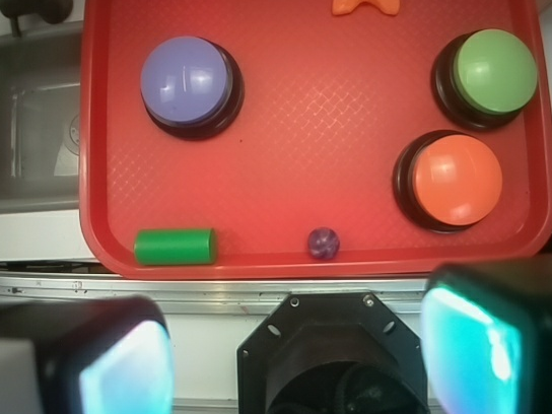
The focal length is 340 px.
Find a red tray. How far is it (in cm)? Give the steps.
Location: (338, 95)
Edge pixels: (82, 114), (550, 114)
Size in the image = 550 - 82 = 468 px
Actual size: about 40.4 cm
Depth = focal length * actual size / size in the image = 340 * 40.4 / 468 = 29.4 cm
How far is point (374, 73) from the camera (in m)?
0.294
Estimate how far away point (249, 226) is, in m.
0.286
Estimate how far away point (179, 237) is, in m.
0.257
